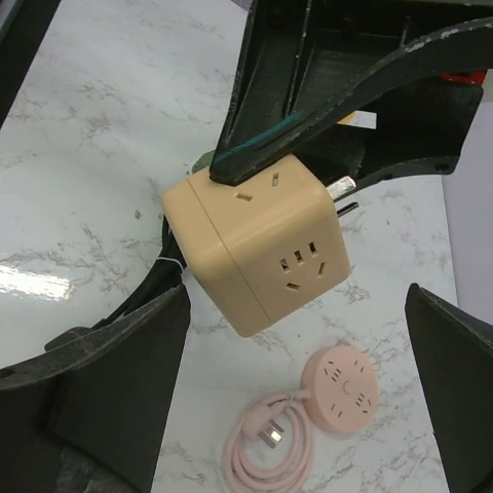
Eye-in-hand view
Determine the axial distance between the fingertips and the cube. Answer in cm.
1 cm
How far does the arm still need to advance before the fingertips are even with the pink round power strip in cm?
10 cm
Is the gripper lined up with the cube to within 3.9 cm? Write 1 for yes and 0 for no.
1
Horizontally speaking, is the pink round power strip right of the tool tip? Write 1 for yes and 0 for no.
1
